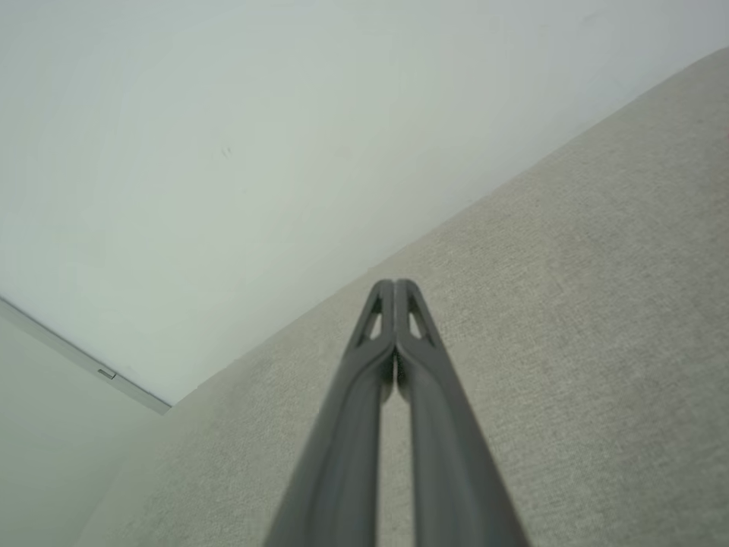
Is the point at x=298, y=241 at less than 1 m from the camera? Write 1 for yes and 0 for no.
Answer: 1
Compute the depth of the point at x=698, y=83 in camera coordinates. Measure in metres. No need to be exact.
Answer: Approximately 0.32 m
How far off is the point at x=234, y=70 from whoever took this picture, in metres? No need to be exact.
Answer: Approximately 0.56 m
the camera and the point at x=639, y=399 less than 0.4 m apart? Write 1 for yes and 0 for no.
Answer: 1
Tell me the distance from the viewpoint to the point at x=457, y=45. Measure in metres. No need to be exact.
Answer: Approximately 0.51 m
